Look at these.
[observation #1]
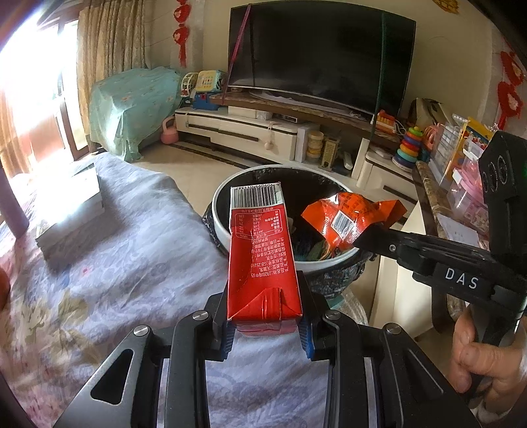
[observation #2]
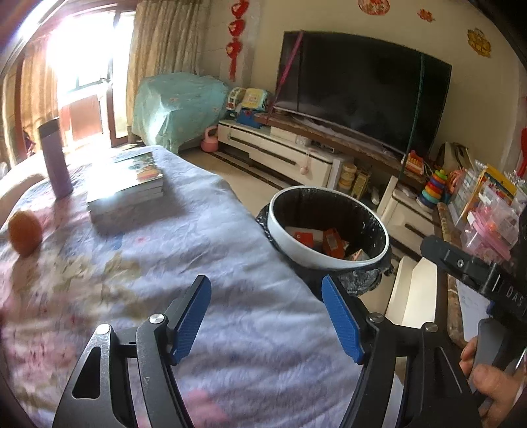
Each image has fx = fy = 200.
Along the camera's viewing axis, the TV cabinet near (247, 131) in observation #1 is 119.6 cm out.
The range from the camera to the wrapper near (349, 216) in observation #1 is 14.1 cm.
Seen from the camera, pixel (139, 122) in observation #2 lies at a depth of 165.3 cm.
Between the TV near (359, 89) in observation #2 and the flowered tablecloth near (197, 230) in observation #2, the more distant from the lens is the TV.
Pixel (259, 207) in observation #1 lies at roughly 11.3 cm from the camera.
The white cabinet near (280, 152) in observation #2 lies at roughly 134.6 cm from the camera.
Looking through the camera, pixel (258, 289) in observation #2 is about 21.4 cm away.
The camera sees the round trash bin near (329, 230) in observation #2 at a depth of 35.8 cm.
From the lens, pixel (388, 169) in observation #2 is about 95.4 cm away.
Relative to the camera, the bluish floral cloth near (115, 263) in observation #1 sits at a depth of 19.2 cm.
